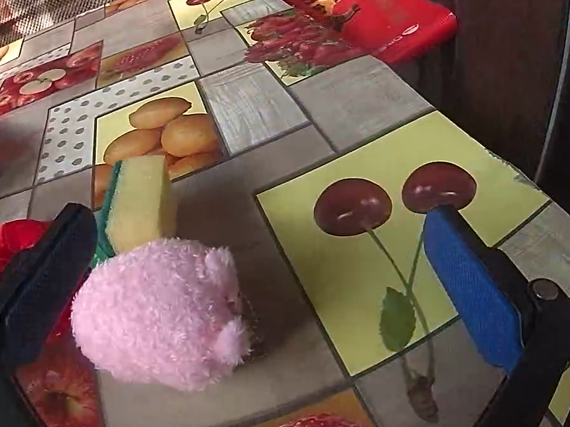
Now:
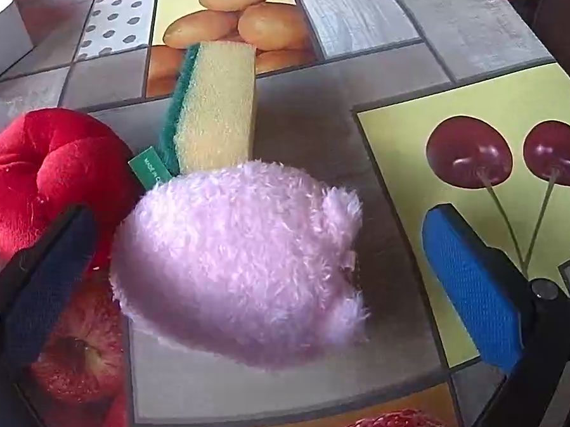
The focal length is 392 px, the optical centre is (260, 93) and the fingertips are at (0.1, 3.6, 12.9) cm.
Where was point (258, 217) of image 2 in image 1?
[160, 273]
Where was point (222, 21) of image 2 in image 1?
[149, 137]
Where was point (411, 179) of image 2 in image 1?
[302, 238]
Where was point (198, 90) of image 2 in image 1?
[122, 194]
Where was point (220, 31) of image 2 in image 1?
[147, 146]
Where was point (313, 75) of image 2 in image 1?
[221, 171]
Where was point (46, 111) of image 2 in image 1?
[18, 222]
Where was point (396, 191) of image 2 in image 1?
[290, 250]
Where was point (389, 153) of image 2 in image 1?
[284, 222]
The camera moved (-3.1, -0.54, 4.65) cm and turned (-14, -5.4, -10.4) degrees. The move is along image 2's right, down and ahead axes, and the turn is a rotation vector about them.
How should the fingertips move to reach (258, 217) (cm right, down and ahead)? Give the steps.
Same point in image 1: (160, 273)
Lens distortion: too large to triangulate
Estimated depth ≈ 9.5 cm
Right of the camera = (x − centre x) × depth / focal length = (258 − 260) × 9.5 / 392 = 0.0 cm
Down from the camera = (y − centre y) × depth / focal length = (217 − 93) × 9.5 / 392 = 3.0 cm
From the fingertips = (right, down, depth) − fingertips = (0.0, 3.0, 9.5) − (0.1, 3.6, 12.9) = (-0.1, -0.6, -3.4) cm
Is that point where the fingertips would close? maybe
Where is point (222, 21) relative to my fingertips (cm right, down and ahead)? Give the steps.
Same point in image 1: (149, 137)
Lens distortion: too large to triangulate
Estimated depth ≈ 24.4 cm
Right of the camera = (x − centre x) × depth / focal length = (222 − 260) × 24.4 / 392 = -2.4 cm
Down from the camera = (y − centre y) × depth / focal length = (21 − 93) × 24.4 / 392 = -4.5 cm
From the fingertips = (right, down, depth) − fingertips = (-2.4, -4.5, 24.4) − (0.1, 3.6, 12.9) = (-2.5, -8.1, 11.5) cm
Is that point where the fingertips would close? no
